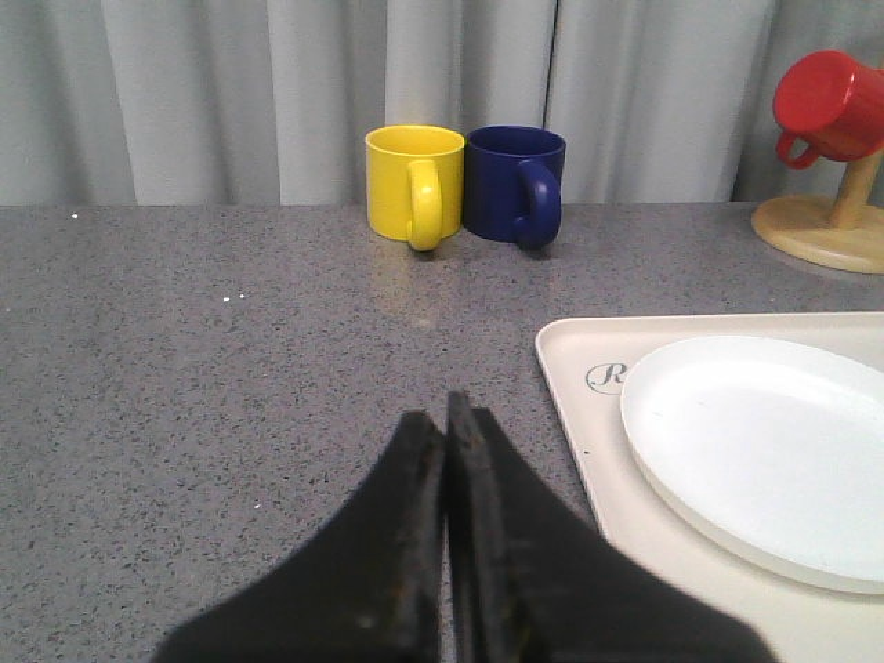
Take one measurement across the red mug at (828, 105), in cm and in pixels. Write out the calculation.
Real size ≈ 8.1 cm
Edges: (828, 51), (828, 158)
Size in pixels = 158 − 51 = 107 px
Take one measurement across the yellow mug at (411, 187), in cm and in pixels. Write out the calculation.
Real size ≈ 8.5 cm
Edges: (366, 187), (462, 187)
Size in pixels = 462 − 366 = 96 px
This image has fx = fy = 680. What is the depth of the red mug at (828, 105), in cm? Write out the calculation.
Distance from the camera = focal length × real size / size in pixels = 680 × 8.1 / 107 = 51.5 cm
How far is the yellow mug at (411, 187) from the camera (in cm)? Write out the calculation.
Distance from the camera = focal length × real size / size in pixels = 680 × 8.5 / 96 = 60.2 cm
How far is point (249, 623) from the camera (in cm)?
5.9
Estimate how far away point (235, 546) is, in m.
0.32
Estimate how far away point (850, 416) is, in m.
0.40
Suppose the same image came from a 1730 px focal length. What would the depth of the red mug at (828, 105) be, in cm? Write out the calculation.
Distance from the camera = focal length × real size / size in pixels = 1730 × 8.1 / 107 = 131.0 cm
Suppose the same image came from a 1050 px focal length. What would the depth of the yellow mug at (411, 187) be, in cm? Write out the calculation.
Distance from the camera = focal length × real size / size in pixels = 1050 × 8.5 / 96 = 93.0 cm
